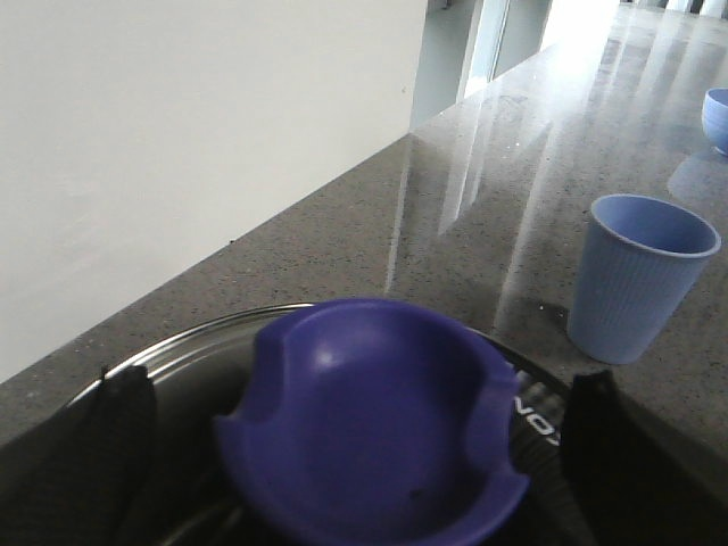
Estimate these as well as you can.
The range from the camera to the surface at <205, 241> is 46.5 cm.
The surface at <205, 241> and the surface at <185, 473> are 31.0 cm apart.
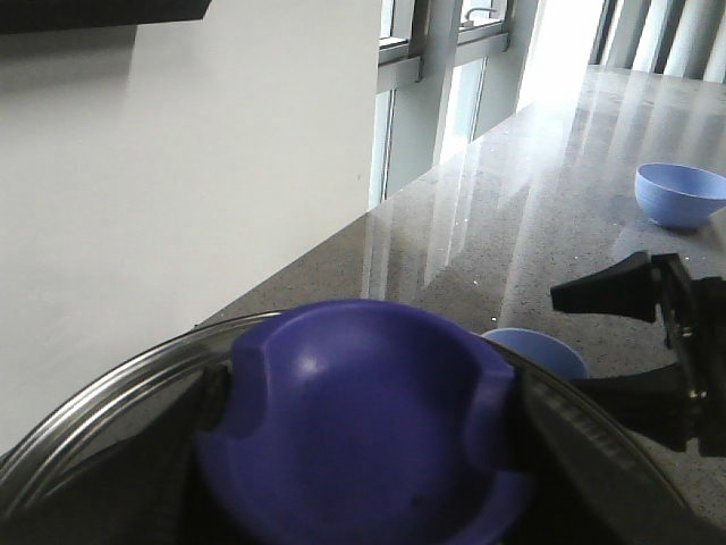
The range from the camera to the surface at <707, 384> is 32.3 cm.
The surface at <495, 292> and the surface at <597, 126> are 89.8 cm apart.
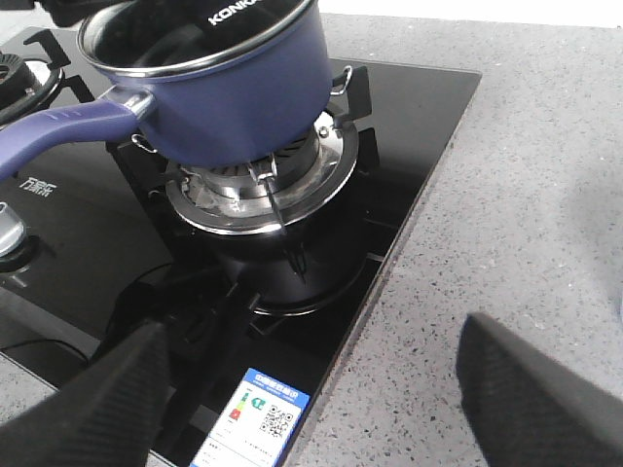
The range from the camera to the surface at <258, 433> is 27.5 cm.
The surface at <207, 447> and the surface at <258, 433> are 3.0 cm apart.
